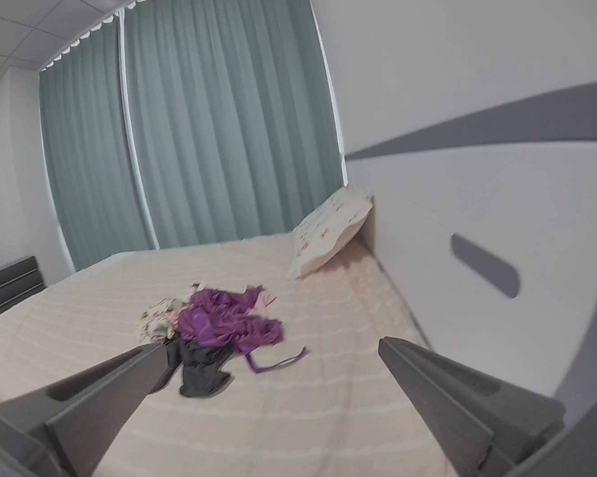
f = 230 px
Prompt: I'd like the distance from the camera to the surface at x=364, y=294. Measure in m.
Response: It's roughly 0.716 m from the lens.

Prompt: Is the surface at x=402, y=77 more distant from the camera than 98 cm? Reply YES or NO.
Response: NO

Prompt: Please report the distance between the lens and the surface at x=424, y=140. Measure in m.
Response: I'd estimate 0.386 m.

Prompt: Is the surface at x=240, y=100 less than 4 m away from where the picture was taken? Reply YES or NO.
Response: YES

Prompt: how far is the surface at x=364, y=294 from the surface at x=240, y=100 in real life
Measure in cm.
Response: Approximately 166.9 cm.

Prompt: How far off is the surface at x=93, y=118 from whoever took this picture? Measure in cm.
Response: Its depth is about 164.3 cm.

